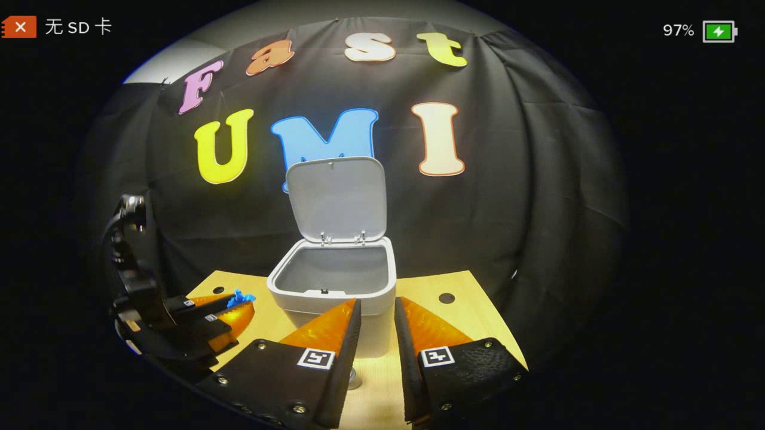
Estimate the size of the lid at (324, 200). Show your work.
Actual size: about 19.2 cm
Opposite edges: (291, 203), (386, 196)
Size in the image = sqrt((386 - 291)^2 + (203 - 196)^2) = 95 px
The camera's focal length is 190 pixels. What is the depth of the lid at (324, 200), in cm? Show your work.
Depth = focal length * actual size / size in the image = 190 * 19.2 / 95 = 38.4 cm
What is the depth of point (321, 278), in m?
0.441
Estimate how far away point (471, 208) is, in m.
0.665
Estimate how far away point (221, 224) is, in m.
0.578
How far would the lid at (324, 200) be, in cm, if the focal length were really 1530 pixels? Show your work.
Depth = focal length * actual size / size in the image = 1530 * 19.2 / 95 = 309.2 cm
